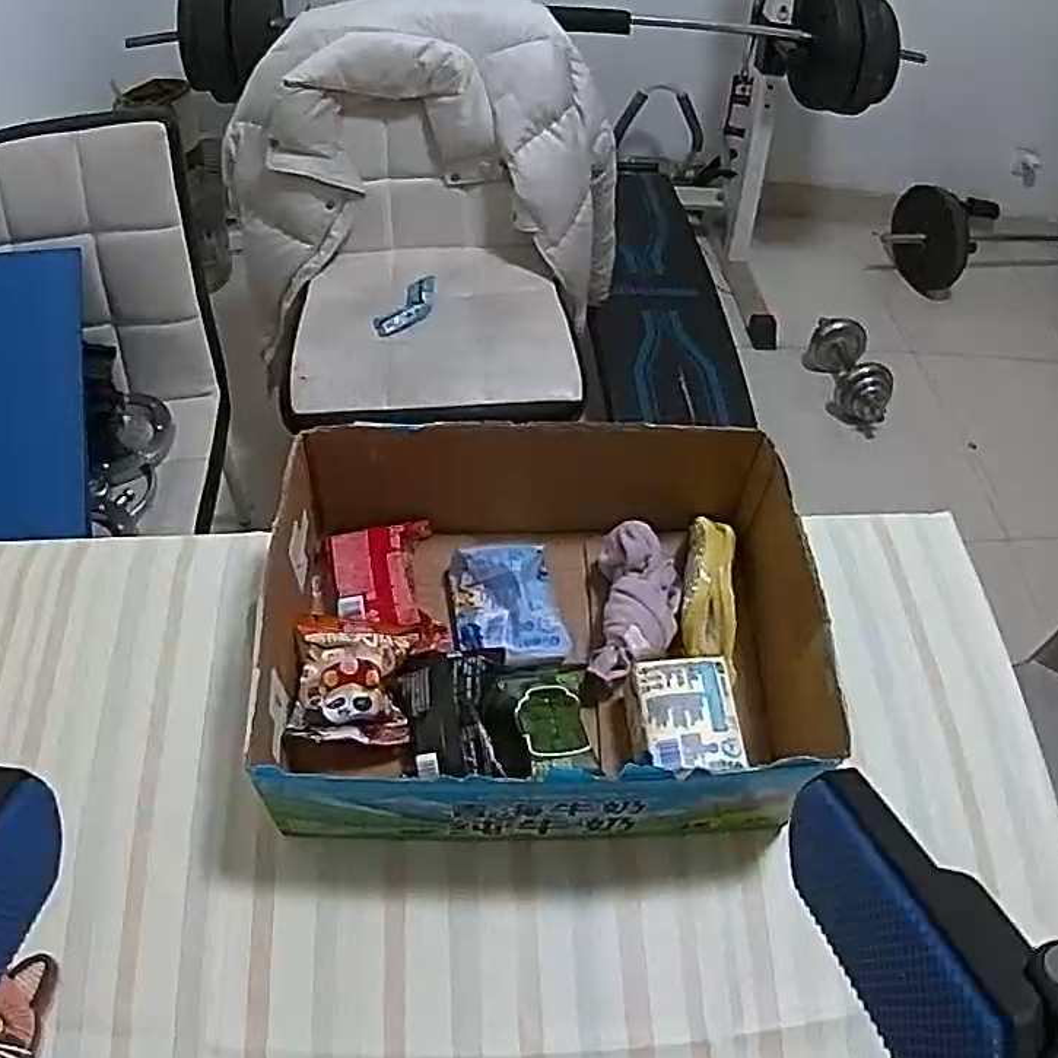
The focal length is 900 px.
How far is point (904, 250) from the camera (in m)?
2.00
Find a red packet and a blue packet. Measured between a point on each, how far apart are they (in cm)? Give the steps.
Red packet: at (374, 574), depth ≈ 58.2 cm
Blue packet: at (508, 610), depth ≈ 57.1 cm
Difference in the image plane ≈ 9.0 cm
Depth difference = 58.2 - 57.1 = 1.1 cm
Distance = √(difference in the image plane² + depth difference²) = √(9.0² + 1.1²) = 9.1 cm
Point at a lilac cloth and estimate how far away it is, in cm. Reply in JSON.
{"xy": [635, 594], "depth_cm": 55.9}
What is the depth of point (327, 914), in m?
0.47
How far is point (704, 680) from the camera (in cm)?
51.1
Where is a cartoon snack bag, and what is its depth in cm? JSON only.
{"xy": [350, 673], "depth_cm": 52.5}
